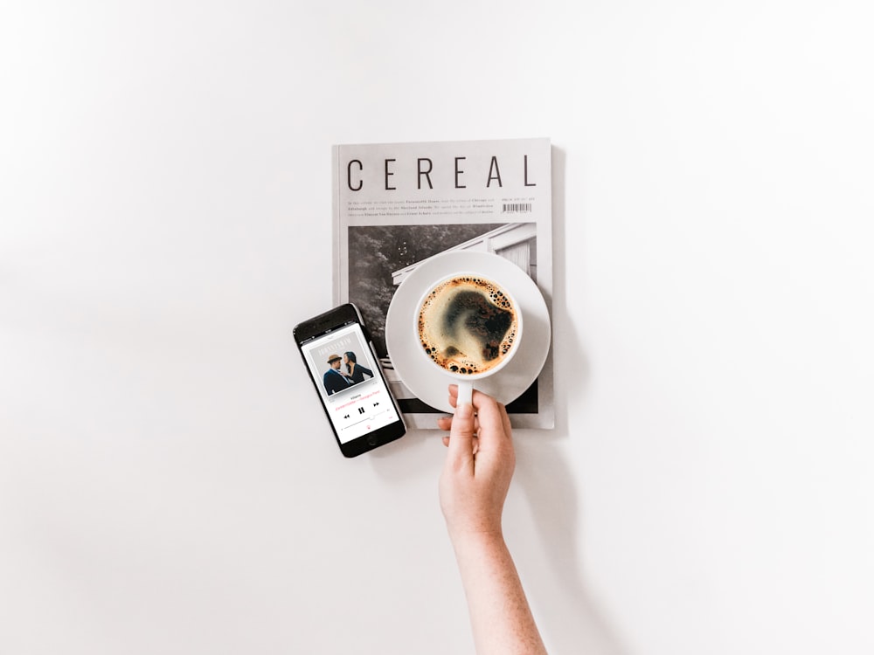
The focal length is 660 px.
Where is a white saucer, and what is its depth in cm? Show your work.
Location: (410, 343)
Edges: (385, 333), (548, 324)
Size in pixels = √((548 − 385)² + (333 − 324)²) = 163 px
Actual size ≈ 14.1 cm
Depth = focal length × actual size / size in pixels = 660 × 14.1 / 163 = 57.1 cm
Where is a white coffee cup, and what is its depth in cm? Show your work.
Location: (467, 327)
Edges: (463, 272), (470, 401)
Size in pixels = √((470 − 463)² + (401 − 272)²) = 129 px
Actual size ≈ 11.0 cm
Depth = focal length × actual size / size in pixels = 660 × 11.0 / 129 = 56.3 cm
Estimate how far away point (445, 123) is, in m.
0.59
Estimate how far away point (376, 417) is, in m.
0.58
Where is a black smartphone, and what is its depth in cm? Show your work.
Location: (349, 380)
Edges: (322, 313), (377, 446)
Size in pixels = √((377 − 322)² + (446 − 313)²) = 144 px
Actual size ≈ 12.7 cm
Depth = focal length × actual size / size in pixels = 660 × 12.7 / 144 = 58.2 cm
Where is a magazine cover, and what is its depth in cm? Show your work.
Location: (434, 223)
Edges: (413, 144), (513, 424)
Size in pixels = √((513 − 413)² + (424 − 144)²) = 297 px
Actual size ≈ 26.4 cm
Depth = focal length × actual size / size in pixels = 660 × 26.4 / 297 = 58.7 cm
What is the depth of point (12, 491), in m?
0.60
